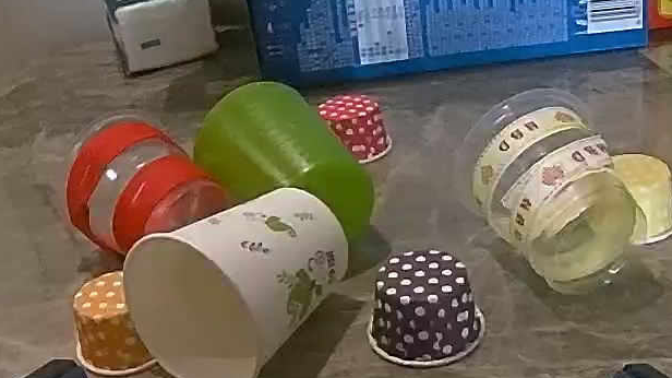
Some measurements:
How far is the white paper cup from me, looking through this camera? Report lengths in cm. Just the number.
29.7
Determine the physical width of the white paper cup. Report lengths in cm. Just the number.
6.0
So how long's the white paper cup? Report lengths in cm. Just the number.
9.4
